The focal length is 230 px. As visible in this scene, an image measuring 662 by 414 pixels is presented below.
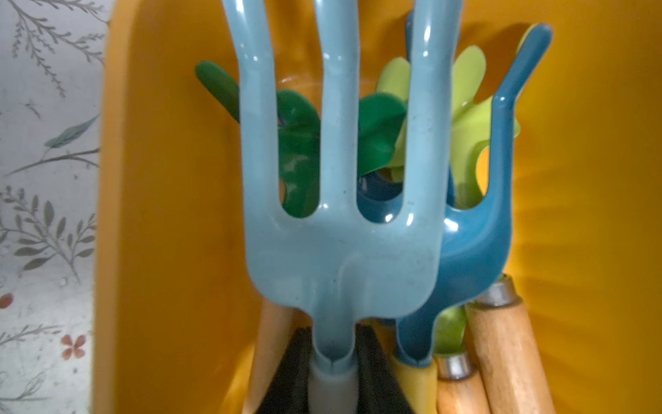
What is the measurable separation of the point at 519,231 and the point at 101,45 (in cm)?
23.4

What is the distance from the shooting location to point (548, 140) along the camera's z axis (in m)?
0.105

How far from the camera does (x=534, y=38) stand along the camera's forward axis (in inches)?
3.40

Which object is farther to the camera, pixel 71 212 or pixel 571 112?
pixel 71 212

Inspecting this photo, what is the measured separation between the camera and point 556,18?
0.090 metres

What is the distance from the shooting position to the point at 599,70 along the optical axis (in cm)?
8.7

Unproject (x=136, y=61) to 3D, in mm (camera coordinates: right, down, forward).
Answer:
(-50, -35, 60)

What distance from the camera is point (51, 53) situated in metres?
0.119

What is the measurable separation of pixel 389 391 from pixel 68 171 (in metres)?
0.170

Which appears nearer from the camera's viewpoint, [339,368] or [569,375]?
[339,368]

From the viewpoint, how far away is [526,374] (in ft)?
0.321

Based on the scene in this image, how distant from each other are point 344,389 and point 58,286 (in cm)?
14.6

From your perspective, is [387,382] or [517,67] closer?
[387,382]

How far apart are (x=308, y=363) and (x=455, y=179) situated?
8.9 centimetres

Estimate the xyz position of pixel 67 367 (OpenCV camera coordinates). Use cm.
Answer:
(-12.8, 7.3, 11.3)

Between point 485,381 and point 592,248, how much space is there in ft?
0.222

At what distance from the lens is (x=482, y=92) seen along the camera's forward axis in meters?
0.106

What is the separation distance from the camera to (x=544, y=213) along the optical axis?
109 mm

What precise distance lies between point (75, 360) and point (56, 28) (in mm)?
158

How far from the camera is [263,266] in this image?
8.9 cm

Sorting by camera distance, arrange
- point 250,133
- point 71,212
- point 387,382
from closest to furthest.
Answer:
point 387,382 → point 250,133 → point 71,212

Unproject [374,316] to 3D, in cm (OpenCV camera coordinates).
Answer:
(1.6, 3.7, 8.4)

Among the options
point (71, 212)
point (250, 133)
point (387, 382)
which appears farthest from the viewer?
point (71, 212)
